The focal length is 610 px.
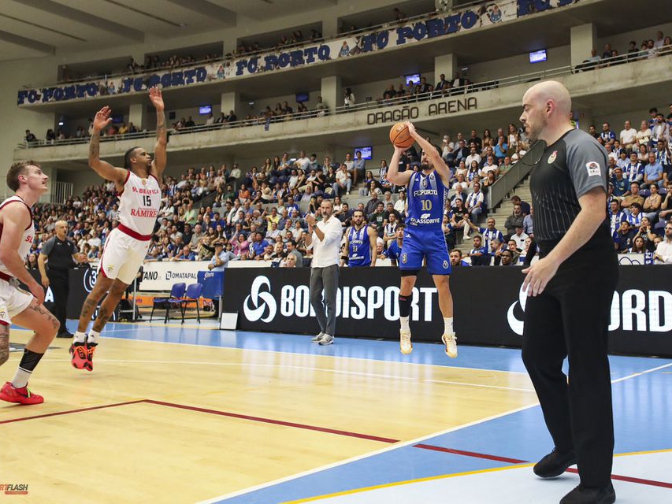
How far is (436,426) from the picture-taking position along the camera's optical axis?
4167 millimetres

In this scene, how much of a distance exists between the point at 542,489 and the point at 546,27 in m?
24.1

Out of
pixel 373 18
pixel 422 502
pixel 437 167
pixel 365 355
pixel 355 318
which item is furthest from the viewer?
pixel 373 18

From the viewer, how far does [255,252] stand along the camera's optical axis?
19.2 meters

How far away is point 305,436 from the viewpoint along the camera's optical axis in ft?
12.6

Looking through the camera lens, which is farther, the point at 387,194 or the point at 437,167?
the point at 387,194

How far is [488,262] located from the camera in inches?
560

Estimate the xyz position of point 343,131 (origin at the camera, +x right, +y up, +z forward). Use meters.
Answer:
(0.31, 5.29, 27.06)

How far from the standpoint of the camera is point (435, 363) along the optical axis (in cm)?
778

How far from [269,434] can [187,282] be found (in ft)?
51.7

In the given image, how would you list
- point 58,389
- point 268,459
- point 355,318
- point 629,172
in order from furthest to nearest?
point 629,172
point 355,318
point 58,389
point 268,459

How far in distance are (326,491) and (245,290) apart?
10271mm

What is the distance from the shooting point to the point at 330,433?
12.9 feet

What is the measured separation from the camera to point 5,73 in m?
38.9

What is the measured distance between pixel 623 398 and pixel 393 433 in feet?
8.00

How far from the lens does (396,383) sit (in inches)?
240

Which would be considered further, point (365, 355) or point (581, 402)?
point (365, 355)

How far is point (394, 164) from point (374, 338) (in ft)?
16.2

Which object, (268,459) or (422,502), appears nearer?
(422,502)

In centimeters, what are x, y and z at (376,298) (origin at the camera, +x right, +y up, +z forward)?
(73, -85, 1113)

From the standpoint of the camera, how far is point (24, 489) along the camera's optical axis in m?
2.73

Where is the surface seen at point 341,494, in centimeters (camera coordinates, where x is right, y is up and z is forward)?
(2, -107, 269)

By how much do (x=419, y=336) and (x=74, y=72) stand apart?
117ft
